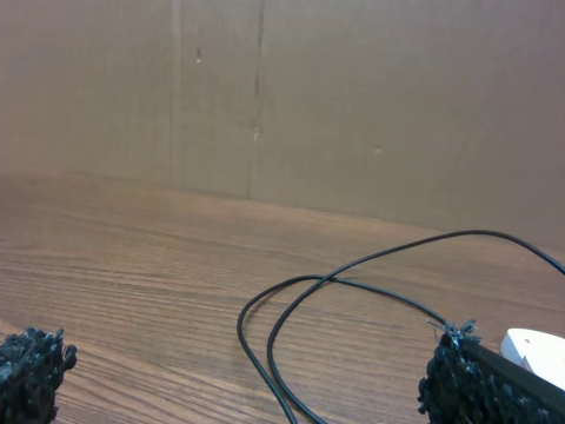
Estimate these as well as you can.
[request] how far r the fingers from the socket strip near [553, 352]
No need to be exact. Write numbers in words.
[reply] Thirty-six centimetres.
